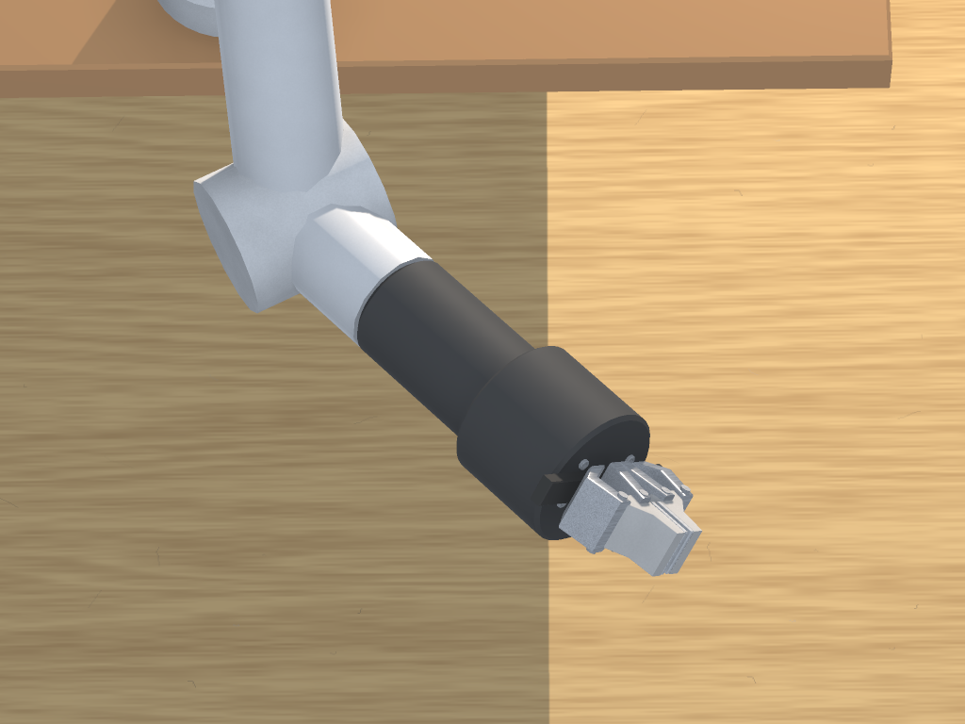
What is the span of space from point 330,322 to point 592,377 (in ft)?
3.281

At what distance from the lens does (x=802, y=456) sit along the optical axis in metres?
2.789

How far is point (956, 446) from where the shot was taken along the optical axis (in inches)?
109.83

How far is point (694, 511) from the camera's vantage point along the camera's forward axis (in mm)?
2773

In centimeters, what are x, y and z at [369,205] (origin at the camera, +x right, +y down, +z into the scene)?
(-5.0, -7.0, 192.2)

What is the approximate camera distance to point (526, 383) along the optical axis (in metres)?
1.842

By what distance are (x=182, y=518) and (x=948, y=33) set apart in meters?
0.625

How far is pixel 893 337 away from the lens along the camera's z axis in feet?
9.278

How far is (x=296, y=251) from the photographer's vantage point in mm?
1915

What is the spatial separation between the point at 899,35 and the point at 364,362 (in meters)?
0.438

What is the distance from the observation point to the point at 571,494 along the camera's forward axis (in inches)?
72.06

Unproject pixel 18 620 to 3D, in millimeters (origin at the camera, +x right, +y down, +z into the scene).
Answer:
(-296, 165, 2751)

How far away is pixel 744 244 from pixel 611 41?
2.435ft

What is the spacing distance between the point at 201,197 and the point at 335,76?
85mm

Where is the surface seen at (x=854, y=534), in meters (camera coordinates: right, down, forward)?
(0.238, 0.110, 2.763)

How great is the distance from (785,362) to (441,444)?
232mm

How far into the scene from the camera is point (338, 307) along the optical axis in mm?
1903

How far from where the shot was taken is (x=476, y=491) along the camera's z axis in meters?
2.784
